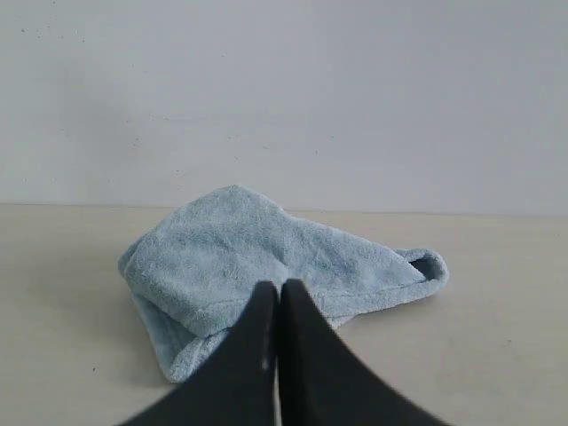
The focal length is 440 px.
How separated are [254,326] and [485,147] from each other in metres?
0.618

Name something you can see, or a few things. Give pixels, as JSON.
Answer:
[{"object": "towel", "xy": [257, 253]}]

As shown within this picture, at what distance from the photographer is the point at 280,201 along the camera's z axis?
697 millimetres

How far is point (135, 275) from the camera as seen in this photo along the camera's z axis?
0.407 meters

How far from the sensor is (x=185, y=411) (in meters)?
0.061

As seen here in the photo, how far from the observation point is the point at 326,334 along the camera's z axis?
0.288 feet

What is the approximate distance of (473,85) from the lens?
23.34 inches

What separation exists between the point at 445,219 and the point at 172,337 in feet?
1.392

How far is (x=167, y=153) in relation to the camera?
687mm

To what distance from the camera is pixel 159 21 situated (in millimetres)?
603

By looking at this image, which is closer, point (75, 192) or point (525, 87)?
point (525, 87)

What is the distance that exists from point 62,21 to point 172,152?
232 millimetres

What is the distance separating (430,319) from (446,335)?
24mm

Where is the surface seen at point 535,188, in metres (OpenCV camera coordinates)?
(0.366, -0.009, 0.642)

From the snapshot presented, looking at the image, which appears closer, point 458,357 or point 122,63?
point 458,357

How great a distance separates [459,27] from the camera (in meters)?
0.564

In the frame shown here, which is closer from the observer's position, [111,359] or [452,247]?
[111,359]

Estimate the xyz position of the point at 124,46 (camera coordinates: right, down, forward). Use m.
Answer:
(-0.225, -0.210, 0.624)
